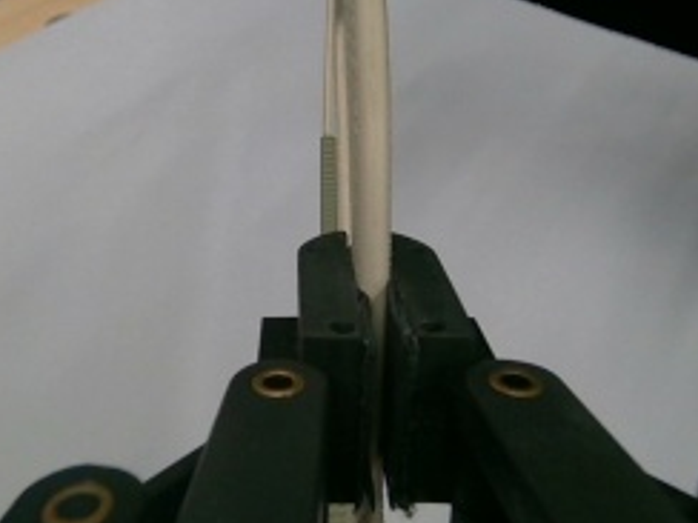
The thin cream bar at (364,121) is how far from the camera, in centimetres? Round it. 9 cm
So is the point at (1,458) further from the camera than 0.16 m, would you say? Yes
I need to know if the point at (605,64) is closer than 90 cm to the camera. Yes
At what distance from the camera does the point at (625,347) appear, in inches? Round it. 12 in
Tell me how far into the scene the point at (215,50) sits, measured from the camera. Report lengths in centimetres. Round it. 44 cm
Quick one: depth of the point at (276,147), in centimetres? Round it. 38 cm
